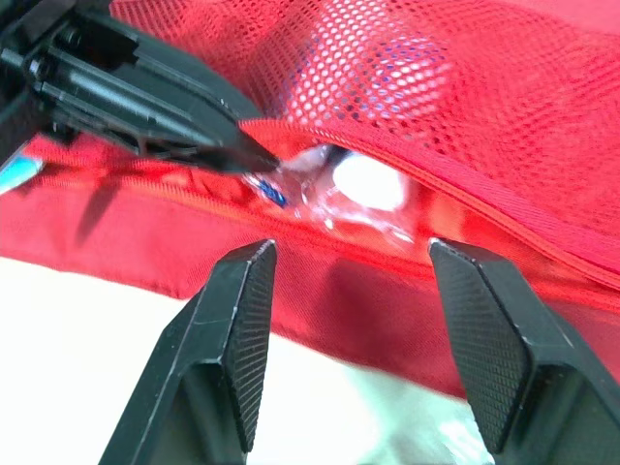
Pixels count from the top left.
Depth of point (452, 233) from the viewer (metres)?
Point (452, 233) sits about 0.13 m away.
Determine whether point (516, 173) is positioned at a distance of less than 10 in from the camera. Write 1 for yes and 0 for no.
1
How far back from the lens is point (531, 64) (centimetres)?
Somewhere near 15 cm.
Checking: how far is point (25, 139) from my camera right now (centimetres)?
12 cm.
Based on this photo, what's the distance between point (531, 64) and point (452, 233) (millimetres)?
Around 83 mm, point to point.
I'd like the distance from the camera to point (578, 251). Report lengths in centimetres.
Depth: 11 cm.
